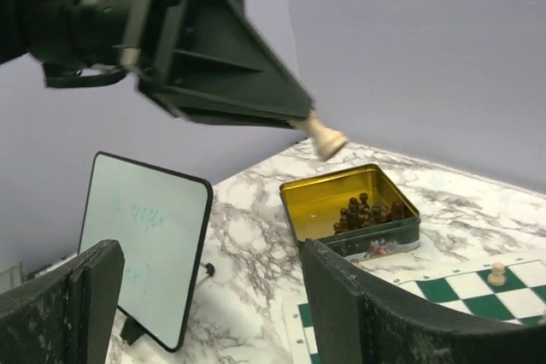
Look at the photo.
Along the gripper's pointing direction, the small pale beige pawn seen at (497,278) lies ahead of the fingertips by 0.12 m.
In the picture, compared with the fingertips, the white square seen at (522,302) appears lower.
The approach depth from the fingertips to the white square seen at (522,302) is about 0.09 m.
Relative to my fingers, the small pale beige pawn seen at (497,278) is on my right.
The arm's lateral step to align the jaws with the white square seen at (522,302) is 0.33 m right.
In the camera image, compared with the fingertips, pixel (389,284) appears lower.
